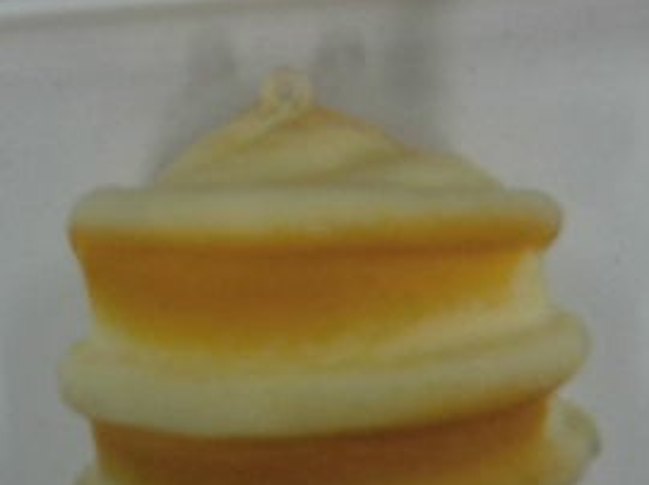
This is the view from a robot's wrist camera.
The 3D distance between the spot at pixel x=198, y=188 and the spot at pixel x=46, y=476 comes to 6 centimeters.
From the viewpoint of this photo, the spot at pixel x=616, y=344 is 16 centimeters away.
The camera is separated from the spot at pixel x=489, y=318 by 12 centimeters.
